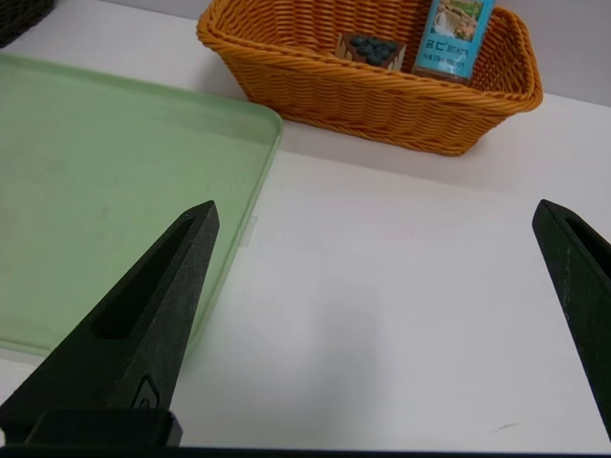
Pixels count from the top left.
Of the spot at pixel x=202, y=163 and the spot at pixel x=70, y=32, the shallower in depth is the spot at pixel x=202, y=163.
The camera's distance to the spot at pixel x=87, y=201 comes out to 33 cm.
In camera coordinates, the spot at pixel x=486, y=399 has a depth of 25 cm.
